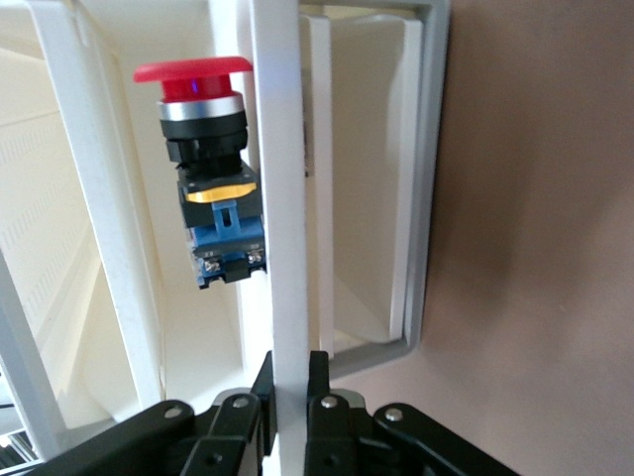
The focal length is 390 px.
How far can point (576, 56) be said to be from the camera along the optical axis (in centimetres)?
17.7

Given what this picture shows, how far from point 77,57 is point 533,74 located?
218 mm

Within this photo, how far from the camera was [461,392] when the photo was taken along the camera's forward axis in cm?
29.1

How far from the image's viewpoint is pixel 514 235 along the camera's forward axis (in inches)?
8.84

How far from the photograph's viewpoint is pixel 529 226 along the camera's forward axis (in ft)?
0.703

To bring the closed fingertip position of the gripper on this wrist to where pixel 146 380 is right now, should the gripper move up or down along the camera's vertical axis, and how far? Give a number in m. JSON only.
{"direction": "down", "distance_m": 0.023}

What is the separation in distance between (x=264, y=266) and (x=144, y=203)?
0.180 metres

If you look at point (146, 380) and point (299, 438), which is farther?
point (146, 380)

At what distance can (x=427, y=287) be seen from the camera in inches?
12.34

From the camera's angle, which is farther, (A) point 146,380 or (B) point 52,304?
(B) point 52,304

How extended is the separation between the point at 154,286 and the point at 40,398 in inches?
3.78

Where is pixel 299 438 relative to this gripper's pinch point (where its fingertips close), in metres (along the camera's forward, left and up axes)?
(-0.034, -0.003, -0.005)

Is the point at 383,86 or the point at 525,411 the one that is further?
the point at 383,86

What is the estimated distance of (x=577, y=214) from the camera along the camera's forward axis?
0.187 m

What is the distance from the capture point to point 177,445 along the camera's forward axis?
0.105m

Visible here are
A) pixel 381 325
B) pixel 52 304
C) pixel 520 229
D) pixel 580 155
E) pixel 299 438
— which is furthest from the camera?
pixel 381 325

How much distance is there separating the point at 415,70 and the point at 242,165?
16.9 centimetres

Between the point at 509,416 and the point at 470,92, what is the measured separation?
0.210 metres

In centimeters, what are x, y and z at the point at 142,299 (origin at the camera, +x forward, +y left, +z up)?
(22.8, 10.6, -3.4)

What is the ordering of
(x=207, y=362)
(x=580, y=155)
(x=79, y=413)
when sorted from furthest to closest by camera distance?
(x=207, y=362) > (x=79, y=413) > (x=580, y=155)

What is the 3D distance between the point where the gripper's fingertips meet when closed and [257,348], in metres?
0.107

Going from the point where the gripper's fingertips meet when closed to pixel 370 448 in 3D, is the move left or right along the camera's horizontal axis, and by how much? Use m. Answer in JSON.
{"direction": "right", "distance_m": 0.025}

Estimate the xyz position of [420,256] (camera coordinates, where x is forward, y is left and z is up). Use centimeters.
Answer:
(30.4, -7.9, -1.1)

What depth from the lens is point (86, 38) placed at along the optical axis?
175mm

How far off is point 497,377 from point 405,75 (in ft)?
0.697

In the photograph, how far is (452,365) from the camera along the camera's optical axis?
0.297m

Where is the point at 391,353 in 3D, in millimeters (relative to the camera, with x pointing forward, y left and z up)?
(330, -62, -96)
